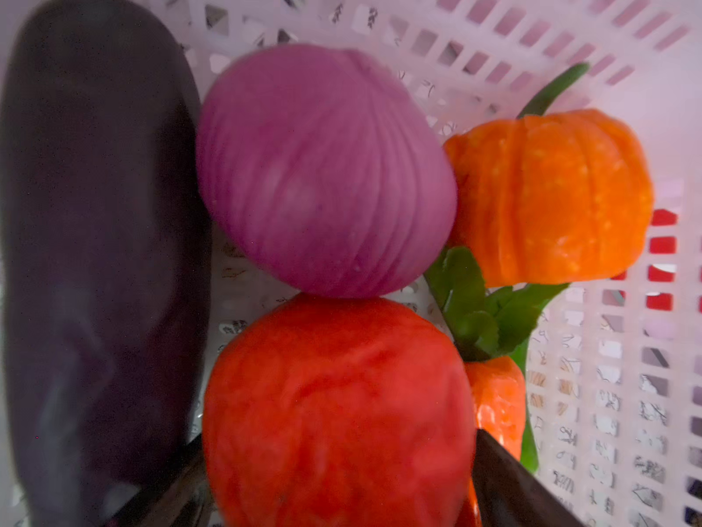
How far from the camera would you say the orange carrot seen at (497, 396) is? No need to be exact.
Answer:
11 cm
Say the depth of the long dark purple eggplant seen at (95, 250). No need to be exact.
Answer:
6 cm
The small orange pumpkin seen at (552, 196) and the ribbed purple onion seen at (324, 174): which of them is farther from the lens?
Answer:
the small orange pumpkin
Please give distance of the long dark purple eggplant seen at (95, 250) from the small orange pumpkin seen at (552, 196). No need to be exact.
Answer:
12 cm
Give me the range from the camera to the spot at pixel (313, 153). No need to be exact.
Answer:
6 cm
